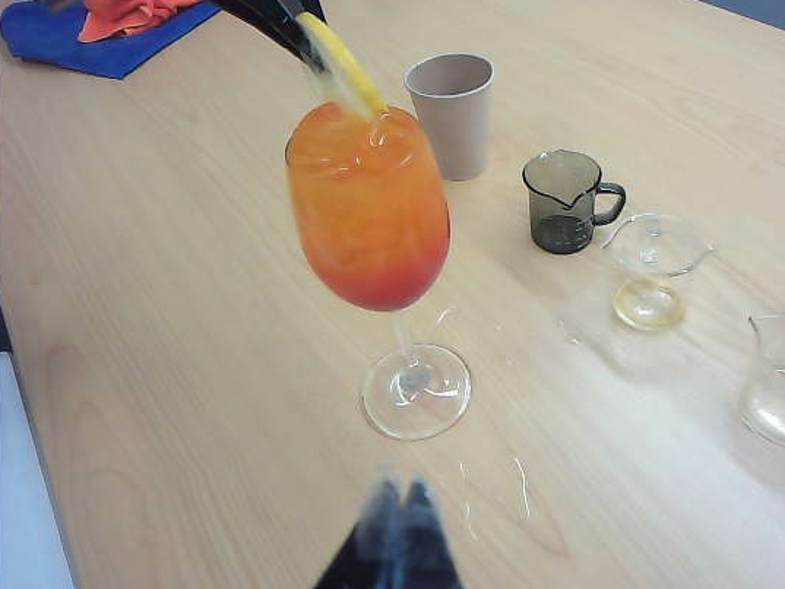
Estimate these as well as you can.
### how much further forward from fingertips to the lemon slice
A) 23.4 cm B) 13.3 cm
A

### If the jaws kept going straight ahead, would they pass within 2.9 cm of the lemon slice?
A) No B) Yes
A

